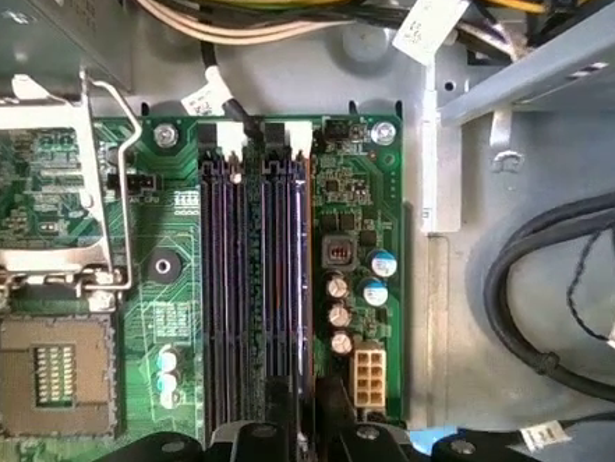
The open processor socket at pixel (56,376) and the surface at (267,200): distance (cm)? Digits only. 9.3
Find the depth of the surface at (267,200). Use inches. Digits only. 6.7
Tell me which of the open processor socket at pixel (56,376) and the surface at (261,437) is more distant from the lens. open processor socket at pixel (56,376)
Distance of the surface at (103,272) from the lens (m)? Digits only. 0.175
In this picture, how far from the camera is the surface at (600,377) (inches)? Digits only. 8.1
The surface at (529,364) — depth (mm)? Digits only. 198
